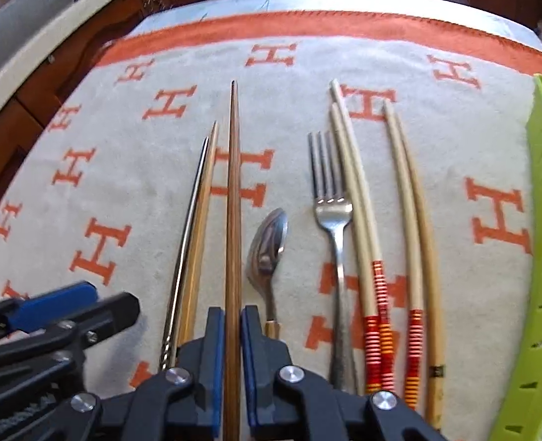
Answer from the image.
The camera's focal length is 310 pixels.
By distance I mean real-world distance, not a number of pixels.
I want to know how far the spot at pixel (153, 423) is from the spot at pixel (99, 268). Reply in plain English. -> Taking depth into account, the spot at pixel (153, 423) and the spot at pixel (99, 268) are 156 millimeters apart.
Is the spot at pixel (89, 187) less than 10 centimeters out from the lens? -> No
